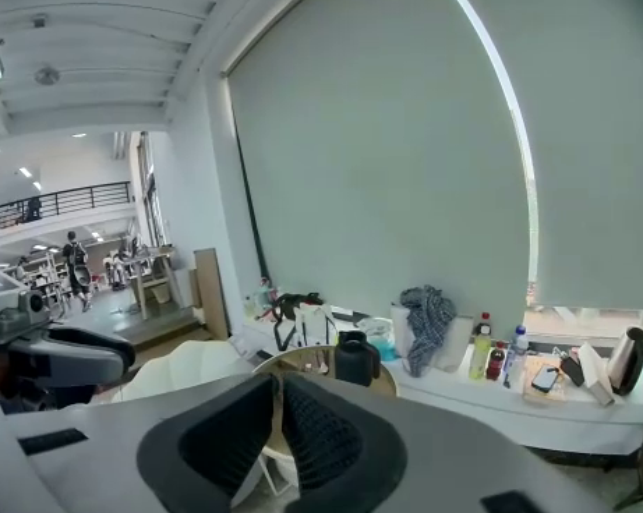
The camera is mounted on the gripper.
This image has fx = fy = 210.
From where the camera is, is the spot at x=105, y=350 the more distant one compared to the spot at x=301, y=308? nope
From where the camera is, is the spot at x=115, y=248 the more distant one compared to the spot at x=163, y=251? yep
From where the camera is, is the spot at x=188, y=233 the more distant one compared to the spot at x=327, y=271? yep
